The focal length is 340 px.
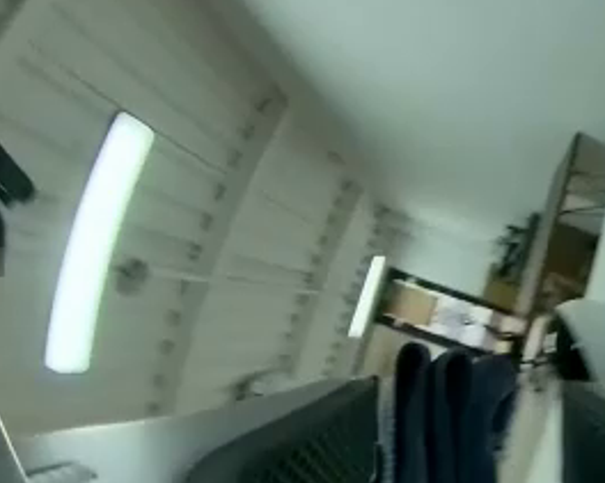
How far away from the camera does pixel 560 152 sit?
4.565ft

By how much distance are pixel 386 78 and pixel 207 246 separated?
1.711 meters

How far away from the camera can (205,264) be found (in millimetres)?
2673

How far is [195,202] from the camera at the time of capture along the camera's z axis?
2542 millimetres

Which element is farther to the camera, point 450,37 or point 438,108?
point 438,108

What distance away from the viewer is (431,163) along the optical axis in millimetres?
2484

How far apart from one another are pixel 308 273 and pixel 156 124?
250.3 cm

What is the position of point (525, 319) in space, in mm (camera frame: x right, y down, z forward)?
(901, 357, 1235)

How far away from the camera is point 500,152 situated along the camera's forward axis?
174.2cm

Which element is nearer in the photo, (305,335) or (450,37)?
(450,37)

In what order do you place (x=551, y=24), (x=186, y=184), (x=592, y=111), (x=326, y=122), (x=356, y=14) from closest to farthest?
1. (x=551, y=24)
2. (x=592, y=111)
3. (x=356, y=14)
4. (x=186, y=184)
5. (x=326, y=122)

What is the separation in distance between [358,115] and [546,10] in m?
1.610

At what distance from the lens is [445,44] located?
116.0 cm

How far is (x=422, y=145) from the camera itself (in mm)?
2225

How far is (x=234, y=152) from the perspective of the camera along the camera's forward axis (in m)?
2.651

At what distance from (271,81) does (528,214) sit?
92.25 inches

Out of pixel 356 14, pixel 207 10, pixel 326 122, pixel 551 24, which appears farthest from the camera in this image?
pixel 326 122

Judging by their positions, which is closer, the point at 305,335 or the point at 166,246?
the point at 166,246

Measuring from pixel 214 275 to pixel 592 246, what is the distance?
118.99 inches

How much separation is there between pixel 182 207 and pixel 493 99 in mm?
2023

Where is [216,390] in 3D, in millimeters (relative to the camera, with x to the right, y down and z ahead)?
(-841, 1328, 3310)

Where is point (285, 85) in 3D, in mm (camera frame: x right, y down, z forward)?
(-173, -1070, 2429)

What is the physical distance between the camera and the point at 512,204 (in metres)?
2.503
